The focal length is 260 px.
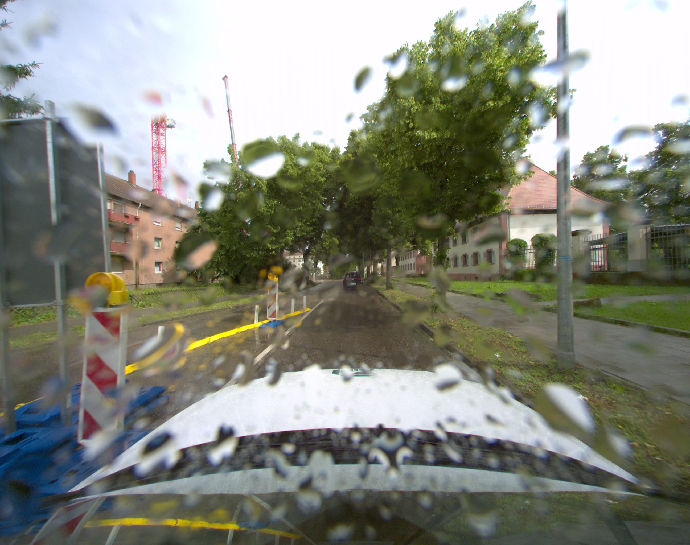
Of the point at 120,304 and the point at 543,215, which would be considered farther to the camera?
the point at 543,215

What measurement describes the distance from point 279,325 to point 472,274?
30.6 meters

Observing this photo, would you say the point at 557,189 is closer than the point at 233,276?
Yes

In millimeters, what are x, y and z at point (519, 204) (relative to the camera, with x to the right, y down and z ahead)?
(16889, -6576, 25737)

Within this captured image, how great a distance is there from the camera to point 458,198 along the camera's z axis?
6.51m

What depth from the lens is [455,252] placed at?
37.9 m

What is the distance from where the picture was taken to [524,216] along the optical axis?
1014 inches

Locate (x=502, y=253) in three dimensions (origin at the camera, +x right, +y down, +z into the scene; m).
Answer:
(15.33, -1.77, 25.93)

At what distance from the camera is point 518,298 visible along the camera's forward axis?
10348 millimetres

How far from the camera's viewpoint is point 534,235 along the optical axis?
2072 cm

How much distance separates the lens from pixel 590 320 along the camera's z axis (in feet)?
20.9

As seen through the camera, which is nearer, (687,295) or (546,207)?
(687,295)

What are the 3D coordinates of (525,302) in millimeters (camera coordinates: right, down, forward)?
(6652, 1168, 9794)

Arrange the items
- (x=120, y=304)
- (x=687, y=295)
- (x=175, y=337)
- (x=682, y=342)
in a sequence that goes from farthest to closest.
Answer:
(x=687, y=295) → (x=682, y=342) → (x=120, y=304) → (x=175, y=337)

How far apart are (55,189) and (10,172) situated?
1.64 feet

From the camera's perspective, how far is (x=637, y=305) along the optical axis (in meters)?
7.38

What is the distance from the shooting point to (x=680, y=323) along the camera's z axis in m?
5.14

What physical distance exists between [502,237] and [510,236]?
0.80 metres

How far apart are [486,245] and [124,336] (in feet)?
105

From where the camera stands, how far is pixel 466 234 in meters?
33.7

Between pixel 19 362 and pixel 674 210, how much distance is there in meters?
42.9

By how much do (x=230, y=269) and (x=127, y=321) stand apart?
2810cm

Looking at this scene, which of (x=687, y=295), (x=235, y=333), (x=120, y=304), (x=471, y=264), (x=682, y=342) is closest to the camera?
(x=120, y=304)
